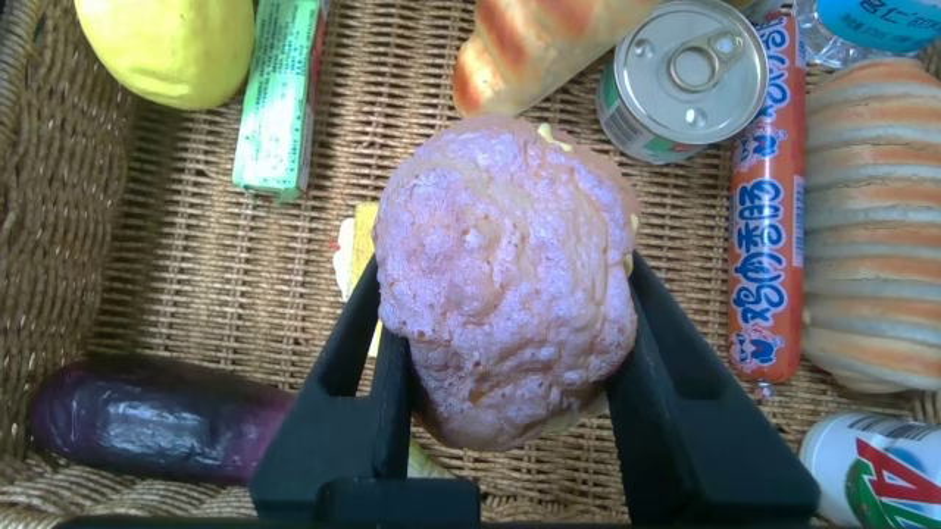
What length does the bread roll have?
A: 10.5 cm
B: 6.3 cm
B: 6.3 cm
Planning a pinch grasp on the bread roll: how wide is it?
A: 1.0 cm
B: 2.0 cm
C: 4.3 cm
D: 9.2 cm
C: 4.3 cm
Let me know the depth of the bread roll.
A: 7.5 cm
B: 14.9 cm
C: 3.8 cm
A: 7.5 cm
